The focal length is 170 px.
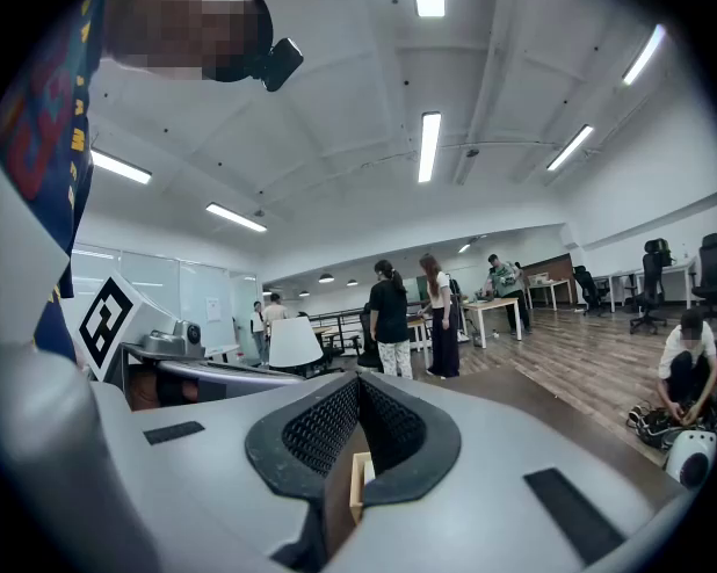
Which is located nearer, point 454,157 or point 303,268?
point 454,157

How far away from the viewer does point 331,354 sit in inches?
95.15

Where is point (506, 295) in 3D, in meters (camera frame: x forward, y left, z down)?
(2.685, -2.736, 0.162)

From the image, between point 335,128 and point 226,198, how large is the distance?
7.710 feet

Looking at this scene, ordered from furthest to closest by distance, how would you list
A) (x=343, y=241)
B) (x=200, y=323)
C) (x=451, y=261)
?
(x=451, y=261), (x=343, y=241), (x=200, y=323)

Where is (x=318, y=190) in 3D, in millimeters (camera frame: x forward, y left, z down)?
(3309, 825, -1974)

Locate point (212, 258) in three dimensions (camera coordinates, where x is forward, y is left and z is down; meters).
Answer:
(2.951, 2.962, -0.578)

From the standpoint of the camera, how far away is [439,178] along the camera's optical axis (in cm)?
311.5

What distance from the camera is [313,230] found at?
3.931m

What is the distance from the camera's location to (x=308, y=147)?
2282mm

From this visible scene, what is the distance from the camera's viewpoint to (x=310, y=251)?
12.834 ft

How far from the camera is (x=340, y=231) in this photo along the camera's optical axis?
3750mm

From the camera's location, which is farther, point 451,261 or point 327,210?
point 451,261

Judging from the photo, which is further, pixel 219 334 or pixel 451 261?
pixel 451 261

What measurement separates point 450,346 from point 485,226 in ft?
8.749

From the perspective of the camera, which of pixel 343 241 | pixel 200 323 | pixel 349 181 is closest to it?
pixel 200 323

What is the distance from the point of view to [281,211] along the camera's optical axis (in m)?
3.671

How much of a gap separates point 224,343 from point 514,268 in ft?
18.310

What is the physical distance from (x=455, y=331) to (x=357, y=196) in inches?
130.20

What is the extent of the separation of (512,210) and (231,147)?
527.3cm

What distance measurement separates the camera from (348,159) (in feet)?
8.716

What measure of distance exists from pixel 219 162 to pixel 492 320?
21.884ft

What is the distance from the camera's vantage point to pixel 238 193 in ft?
8.479
